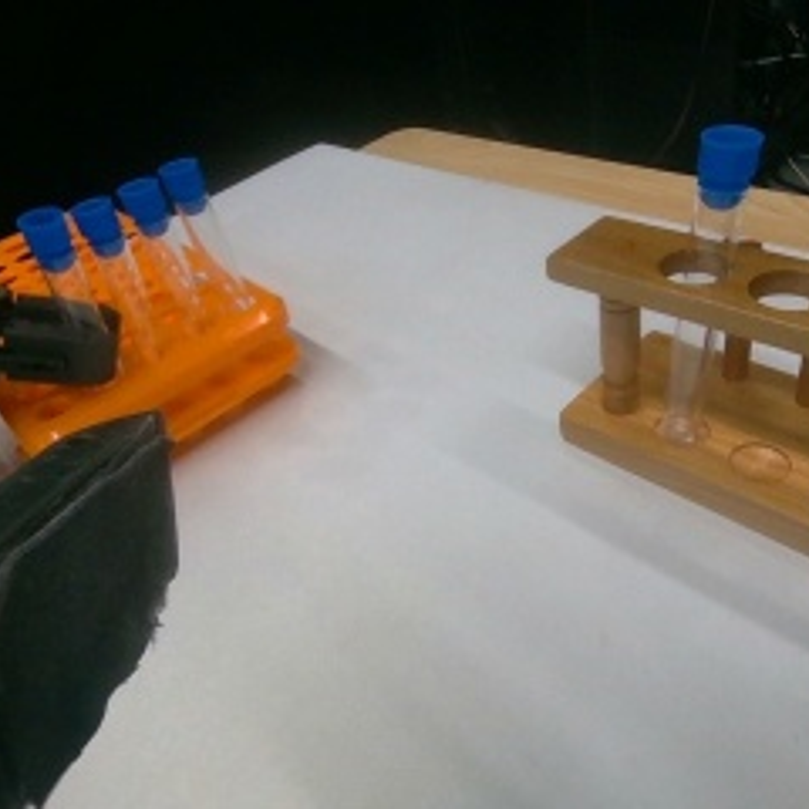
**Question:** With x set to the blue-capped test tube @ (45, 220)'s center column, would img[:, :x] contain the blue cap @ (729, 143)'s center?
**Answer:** No.

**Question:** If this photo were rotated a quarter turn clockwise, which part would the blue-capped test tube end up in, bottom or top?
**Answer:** Top.

